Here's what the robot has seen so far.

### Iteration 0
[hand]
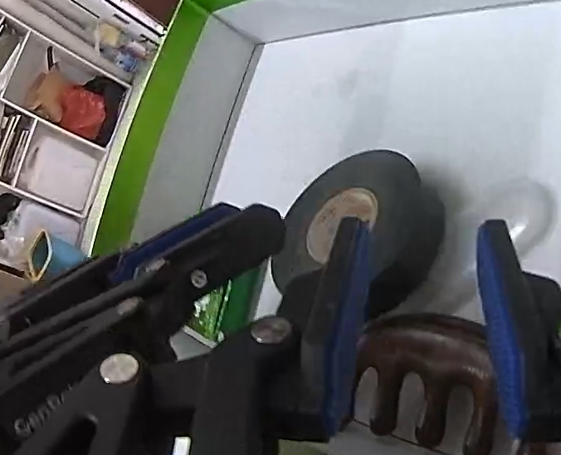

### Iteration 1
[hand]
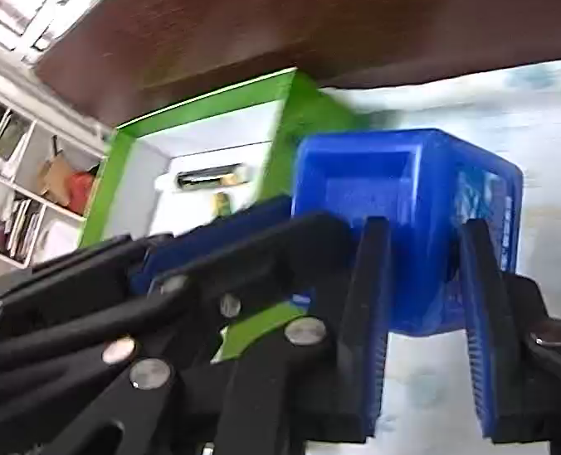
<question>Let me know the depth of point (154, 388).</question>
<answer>Approx. 3.0 in.</answer>
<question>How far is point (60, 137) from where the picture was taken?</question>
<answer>Approx. 90.7 in.</answer>
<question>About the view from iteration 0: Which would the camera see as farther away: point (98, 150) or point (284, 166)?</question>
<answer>Point (98, 150).</answer>
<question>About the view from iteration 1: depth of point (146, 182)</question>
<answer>Approx. 18.4 in.</answer>
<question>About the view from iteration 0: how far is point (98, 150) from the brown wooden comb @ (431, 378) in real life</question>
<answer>Approx. 91.9 in.</answer>
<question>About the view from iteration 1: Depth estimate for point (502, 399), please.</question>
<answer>Approx. 2.7 in.</answer>
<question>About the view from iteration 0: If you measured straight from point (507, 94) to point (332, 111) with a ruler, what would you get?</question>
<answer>Approx. 4.1 in.</answer>
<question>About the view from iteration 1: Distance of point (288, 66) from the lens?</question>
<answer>Approx. 10.7 in.</answer>
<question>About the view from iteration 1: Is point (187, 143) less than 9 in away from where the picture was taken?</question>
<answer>No.</answer>
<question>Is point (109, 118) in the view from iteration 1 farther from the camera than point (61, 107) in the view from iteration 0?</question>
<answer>No.</answer>
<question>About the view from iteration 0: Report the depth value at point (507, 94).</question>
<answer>Approx. 7.8 in.</answer>
